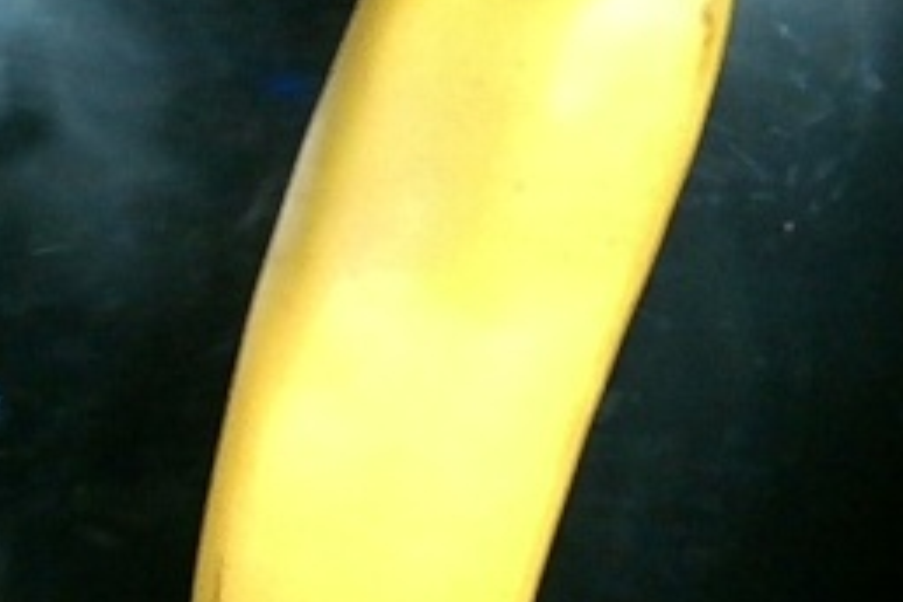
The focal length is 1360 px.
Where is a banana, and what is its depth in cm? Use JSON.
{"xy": [519, 85], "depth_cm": 11.7}
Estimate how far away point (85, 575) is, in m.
0.19
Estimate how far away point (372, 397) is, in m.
0.12
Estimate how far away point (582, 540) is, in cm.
19.9
